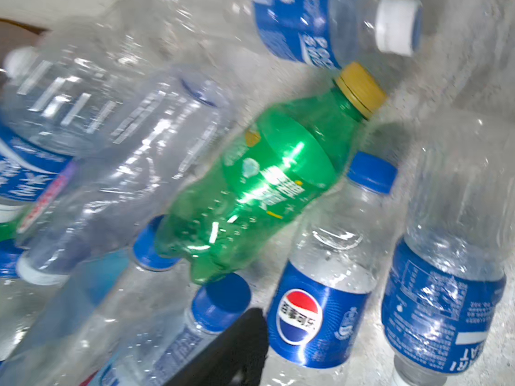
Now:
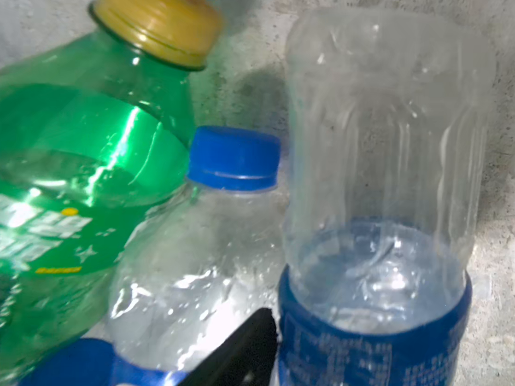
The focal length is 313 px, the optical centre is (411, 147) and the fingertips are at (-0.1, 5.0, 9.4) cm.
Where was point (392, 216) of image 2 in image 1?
[472, 220]
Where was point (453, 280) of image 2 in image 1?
[499, 265]
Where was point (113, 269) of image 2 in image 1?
[290, 224]
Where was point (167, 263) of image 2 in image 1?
[333, 223]
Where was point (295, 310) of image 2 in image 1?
[413, 258]
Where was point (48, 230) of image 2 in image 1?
[285, 190]
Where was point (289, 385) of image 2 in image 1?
[399, 304]
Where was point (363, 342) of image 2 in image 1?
[452, 280]
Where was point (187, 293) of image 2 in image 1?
[345, 242]
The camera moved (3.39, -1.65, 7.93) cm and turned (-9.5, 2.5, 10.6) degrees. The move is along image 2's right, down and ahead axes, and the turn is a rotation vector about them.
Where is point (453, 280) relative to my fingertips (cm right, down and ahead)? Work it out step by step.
Match in image 1: (499, 265)
Lens distortion: small
Corrected for the turn = (499, 265) rotated by (9.5, -2.5, -10.6) degrees = (496, 192)
Parallax in y = 192 - 280 = -88 px
Pixels from centre = 192 - 147 = 45 px
Depth = (focal length * move down - pixels from centre * move ahead) / parallax = (313 * (-1.65) - 45 * 7.93) / (-88) = (-516.45 - 356.85) / (-88) = -873.3 / (-88) = 9.9 cm
Right of the camera ~ 1.3 cm
Down from the camera ~ 4.0 cm
Offset = (right, down, depth) - fingertips = (1.3, 4.0, 9.9) - (-0.1, 5.0, 9.4) = (1.4, -1.0, 0.5) cm
Between the fingers? maybe
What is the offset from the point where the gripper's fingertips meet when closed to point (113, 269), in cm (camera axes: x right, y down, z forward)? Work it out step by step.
Match in image 1: (290, 224)
Lens distortion: small
Corrected for the turn = (290, 224) rotated by (9.5, -2.5, -10.6) degrees = (290, 193)
Parallax in x = 290 - 113 = 177 px
Pixels from centre = 290 - 411 = -121 px
Depth = (focal length * move right - pixels from centre * move ahead) / parallax = (313 * 3.39 - (-121) * 7.93) / 177 = (1061.07 - (-959.53)) / 177 = 2020.6 / 177 = 11.4 cm
Right of the camera ~ -11.0 cm
Down from the camera ~ 4.2 cm
Offset = (right, down, depth) - fingertips = (-11.0, 4.2, 11.4) - (-0.1, 5.0, 9.4) = (-10.9, -0.8, 2.0) cm
Between the fingers? no
